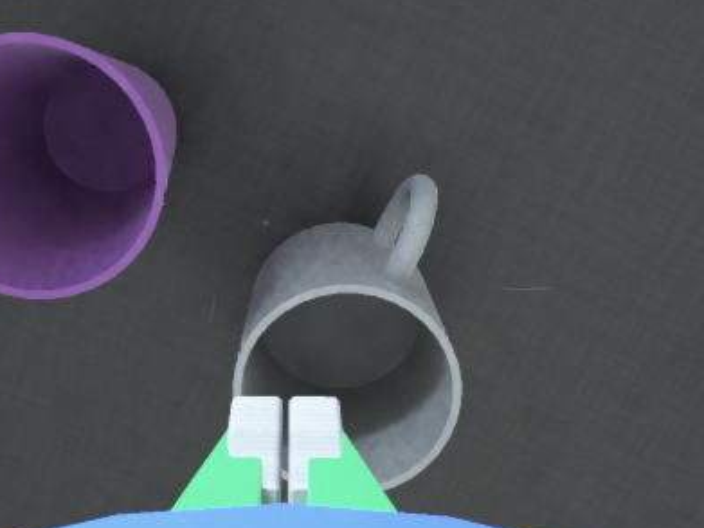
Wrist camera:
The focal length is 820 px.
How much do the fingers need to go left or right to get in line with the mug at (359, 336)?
right: 32 millimeters
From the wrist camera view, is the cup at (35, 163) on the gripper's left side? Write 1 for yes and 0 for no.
1
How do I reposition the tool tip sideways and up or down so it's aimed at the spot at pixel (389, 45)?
right: 43 millimeters, up: 42 millimeters
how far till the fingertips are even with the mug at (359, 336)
approximately 234 millimeters
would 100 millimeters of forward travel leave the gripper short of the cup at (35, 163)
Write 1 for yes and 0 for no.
1
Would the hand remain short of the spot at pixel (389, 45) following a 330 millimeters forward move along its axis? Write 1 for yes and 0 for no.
0
